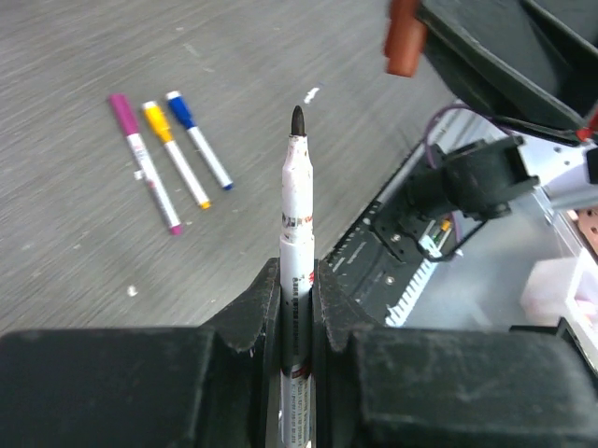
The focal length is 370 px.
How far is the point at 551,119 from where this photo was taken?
13.9 cm

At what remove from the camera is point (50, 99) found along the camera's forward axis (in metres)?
0.311

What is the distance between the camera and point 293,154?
3.70 inches

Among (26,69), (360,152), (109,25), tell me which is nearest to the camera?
(26,69)

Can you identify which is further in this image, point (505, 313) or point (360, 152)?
point (505, 313)

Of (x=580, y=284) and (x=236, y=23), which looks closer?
(x=236, y=23)

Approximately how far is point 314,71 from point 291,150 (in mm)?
420

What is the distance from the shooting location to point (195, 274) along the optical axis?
34.4cm

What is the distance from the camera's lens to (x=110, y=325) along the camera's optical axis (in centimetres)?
30.0

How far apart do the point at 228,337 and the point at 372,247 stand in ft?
1.313

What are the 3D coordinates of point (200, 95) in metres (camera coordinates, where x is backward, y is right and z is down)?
(-0.384, -0.104, -0.137)

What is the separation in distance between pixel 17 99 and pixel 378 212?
0.387m

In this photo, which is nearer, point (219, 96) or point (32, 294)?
point (32, 294)

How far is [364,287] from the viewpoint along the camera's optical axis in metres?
0.440

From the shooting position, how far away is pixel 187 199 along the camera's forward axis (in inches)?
13.95

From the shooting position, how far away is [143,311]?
12.38 inches

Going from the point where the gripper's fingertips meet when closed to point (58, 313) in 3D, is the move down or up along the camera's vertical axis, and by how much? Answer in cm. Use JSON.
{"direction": "down", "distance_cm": 5.2}

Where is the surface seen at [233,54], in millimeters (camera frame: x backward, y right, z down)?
(-415, -76, -195)

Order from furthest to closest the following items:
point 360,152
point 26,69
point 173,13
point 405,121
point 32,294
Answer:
point 405,121, point 360,152, point 173,13, point 26,69, point 32,294

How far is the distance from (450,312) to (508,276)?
163 millimetres

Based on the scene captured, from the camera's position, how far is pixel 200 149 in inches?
14.39

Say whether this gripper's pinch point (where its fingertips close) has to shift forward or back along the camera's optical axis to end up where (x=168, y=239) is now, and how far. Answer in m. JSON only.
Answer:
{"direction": "forward", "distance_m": 0.188}

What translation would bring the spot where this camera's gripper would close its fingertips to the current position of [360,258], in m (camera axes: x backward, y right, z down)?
(-0.298, 0.076, 0.023)

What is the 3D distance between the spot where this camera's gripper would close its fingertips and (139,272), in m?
0.220

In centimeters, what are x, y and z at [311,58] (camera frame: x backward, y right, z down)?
(-47.5, 1.6, -21.8)

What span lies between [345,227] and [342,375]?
0.404m

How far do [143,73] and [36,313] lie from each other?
0.776 feet
